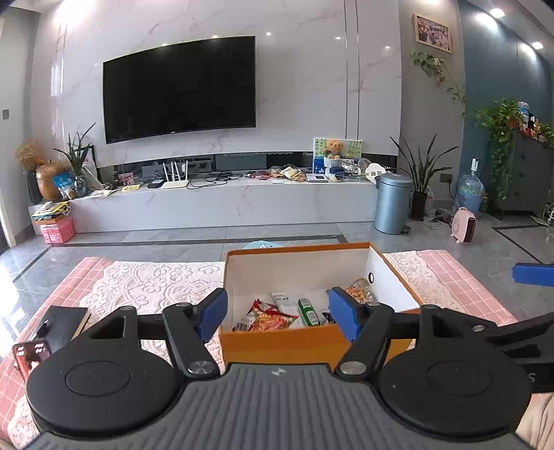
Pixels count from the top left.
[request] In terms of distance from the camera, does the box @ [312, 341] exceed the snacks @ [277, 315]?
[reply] no
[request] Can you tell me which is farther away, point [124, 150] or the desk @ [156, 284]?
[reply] point [124, 150]
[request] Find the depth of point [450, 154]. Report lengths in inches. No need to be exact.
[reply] about 78 in
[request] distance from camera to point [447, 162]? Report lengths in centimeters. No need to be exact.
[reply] about 200 cm
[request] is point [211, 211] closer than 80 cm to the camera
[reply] no
